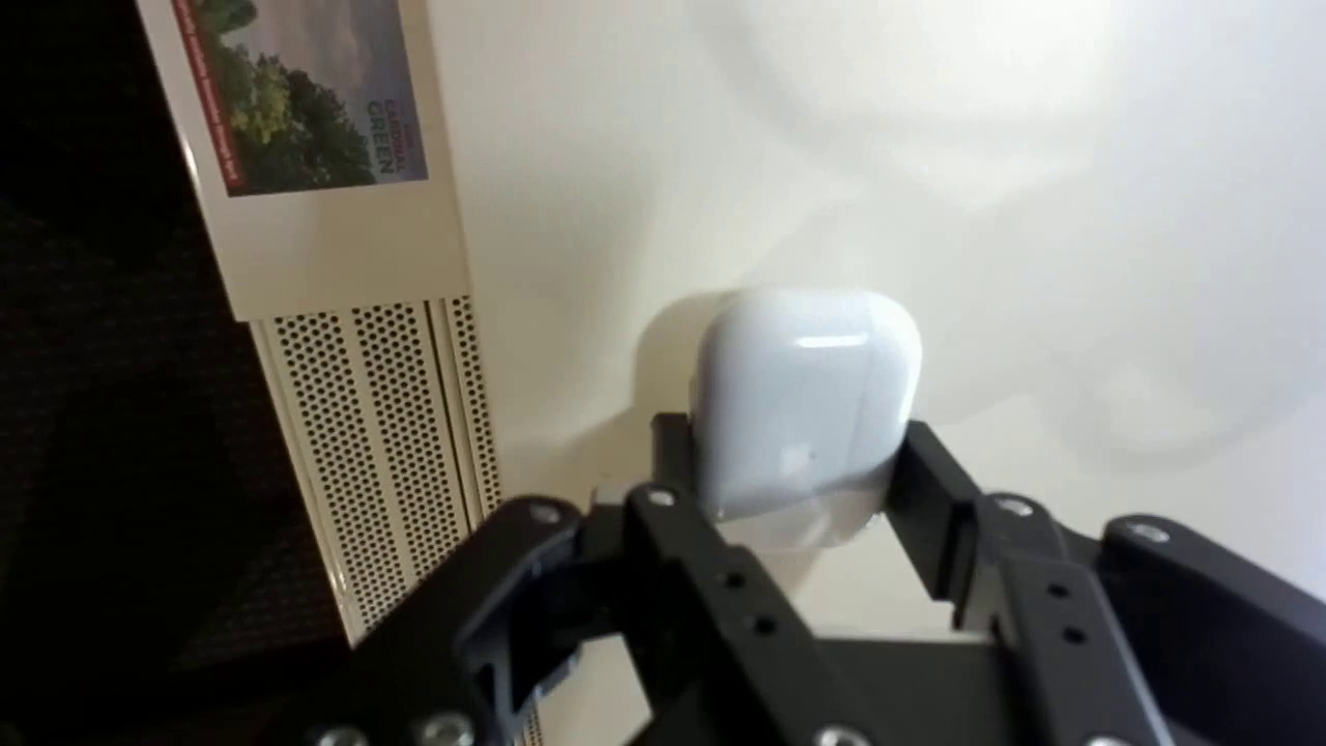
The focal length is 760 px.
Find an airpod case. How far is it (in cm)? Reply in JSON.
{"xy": [805, 405], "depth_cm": 14.8}
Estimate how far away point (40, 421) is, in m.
0.885
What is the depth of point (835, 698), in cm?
7.5
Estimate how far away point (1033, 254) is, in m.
0.170
